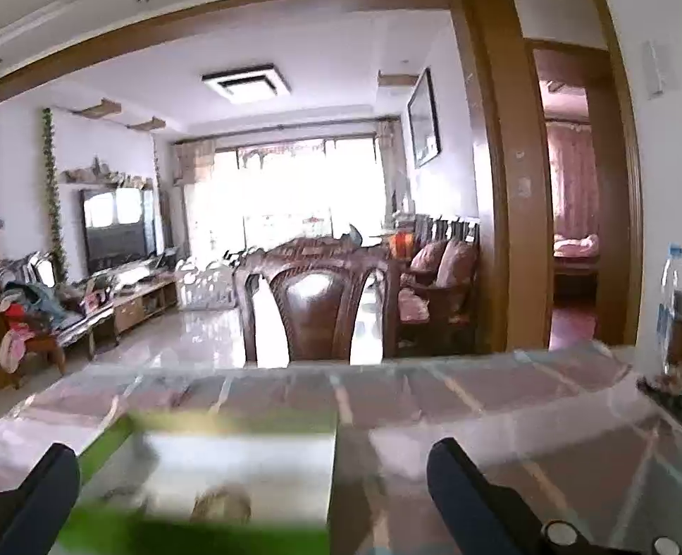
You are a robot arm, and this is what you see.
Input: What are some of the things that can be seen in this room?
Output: There is a table with a patterned cloth, an open box, wooden chairs, a television, a plastic bottle, and a large window with curtains.
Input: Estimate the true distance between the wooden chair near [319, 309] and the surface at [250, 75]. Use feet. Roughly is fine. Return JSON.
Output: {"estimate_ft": 12}
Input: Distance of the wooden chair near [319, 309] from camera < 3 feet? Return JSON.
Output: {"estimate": false}
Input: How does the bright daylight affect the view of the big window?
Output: The window is overexposed, so most of what is outside is washed out to white.
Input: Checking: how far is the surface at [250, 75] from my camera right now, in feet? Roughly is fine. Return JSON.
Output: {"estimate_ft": 13}
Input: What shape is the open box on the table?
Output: The open box is rectangular.
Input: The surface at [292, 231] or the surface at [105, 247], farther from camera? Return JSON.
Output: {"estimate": "surface at [292, 231]"}
